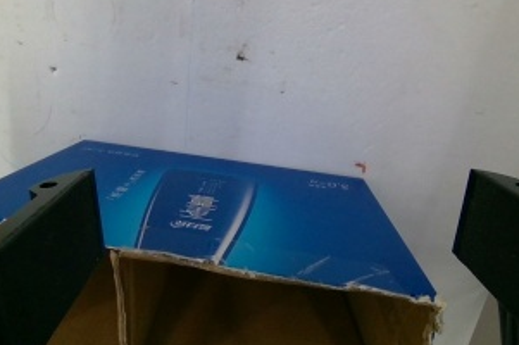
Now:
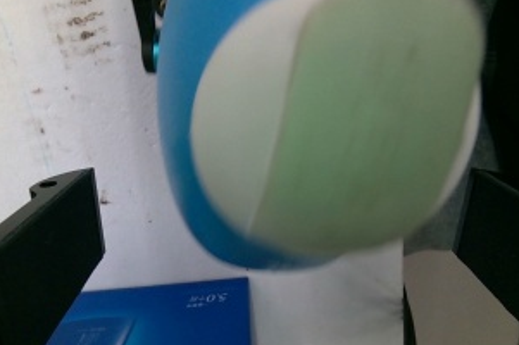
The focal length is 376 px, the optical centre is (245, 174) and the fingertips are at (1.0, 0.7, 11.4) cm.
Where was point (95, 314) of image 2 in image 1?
[211, 170]
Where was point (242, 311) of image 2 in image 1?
[365, 201]
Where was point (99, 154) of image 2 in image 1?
[253, 1]
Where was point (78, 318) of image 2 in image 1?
[193, 169]
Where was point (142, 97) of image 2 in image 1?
out of view
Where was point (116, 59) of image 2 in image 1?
out of view
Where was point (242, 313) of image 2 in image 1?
[365, 202]
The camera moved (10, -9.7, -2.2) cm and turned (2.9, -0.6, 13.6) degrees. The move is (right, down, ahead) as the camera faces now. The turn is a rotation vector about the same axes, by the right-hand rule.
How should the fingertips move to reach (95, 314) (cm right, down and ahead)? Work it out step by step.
Same point in image 1: (211, 170)
Lens distortion: small
Without the rotation = (211, 170) rotated by (-2.9, 0.6, -13.6) degrees = (217, 197)
Shift in x = 217 - 95 = 122 px
Pixels from centre = 217 - 245 = -28 px
Depth = (focal length × move right - pixels from centre × move ahead) / shift = (376 × 10 - (-28) × (-2.2)) / 122 = (3760 - 61.6) / 122 = 3698.4 / 122 = 30.3 cm
Right of the camera ≈ -12.2 cm
Down from the camera ≈ 11.4 cm
Offset = (right, down, depth) - fingertips = (-12.2, 11.4, 30.3) - (1.0, 0.7, 11.4) = (-13.2, 10.7, 18.9) cm
Between the fingers? no
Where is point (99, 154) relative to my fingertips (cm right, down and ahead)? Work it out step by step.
Same point in image 1: (253, 1)
Lens distortion: small
Without the rotation = (253, 1) rotated by (-2.9, 0.6, -13.6) degrees = (219, 26)
Shift in y = 26 - 154 = -128 px
Pixels from centre = 26 - 174 = -148 px
Depth = (focal length × move down - pixels from centre × move ahead) / shift = (376 × (-9.7) - (-148) × (-2.2)) / (-128) = (-3647.2 - 325.6) / (-128) = -3972.8 / (-128) = 31.0 cm
Right of the camera = (x - centre x) × depth / focal length = (99 - 245) × 31.0 / 376 = -12.0 cm
Down from the camera = (y - centre y) × depth / focal length = (154 - 174) × 31.0 / 376 = -1.6 cm
Offset = (right, down, depth) - fingertips = (-12.0, -1.6, 31.0) - (1.0, 0.7, 11.4) = (-13.0, -2.3, 19.6) cm
Between the fingers? no
